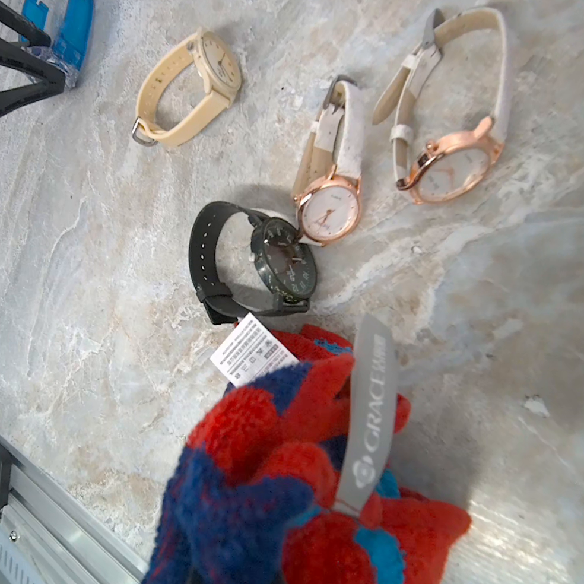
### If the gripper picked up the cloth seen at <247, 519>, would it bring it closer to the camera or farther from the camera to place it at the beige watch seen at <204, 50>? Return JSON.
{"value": "farther"}

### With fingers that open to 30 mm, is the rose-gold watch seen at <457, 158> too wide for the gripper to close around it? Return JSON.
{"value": true}

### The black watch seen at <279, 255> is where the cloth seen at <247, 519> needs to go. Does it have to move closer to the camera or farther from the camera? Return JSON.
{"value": "farther"}

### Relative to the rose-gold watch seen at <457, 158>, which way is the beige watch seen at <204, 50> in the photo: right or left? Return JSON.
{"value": "left"}

